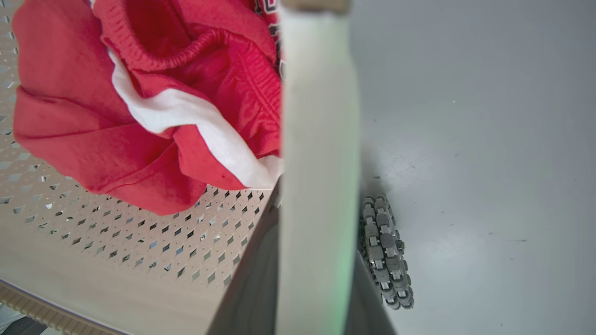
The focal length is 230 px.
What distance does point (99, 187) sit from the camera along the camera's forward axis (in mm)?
150

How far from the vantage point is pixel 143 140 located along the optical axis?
0.504 ft

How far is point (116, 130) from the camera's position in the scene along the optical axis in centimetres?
14.4

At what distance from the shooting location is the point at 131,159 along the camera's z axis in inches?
6.01

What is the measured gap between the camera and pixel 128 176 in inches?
6.07

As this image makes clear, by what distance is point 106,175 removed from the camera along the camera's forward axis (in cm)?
15.0

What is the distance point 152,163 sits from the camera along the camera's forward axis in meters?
0.16
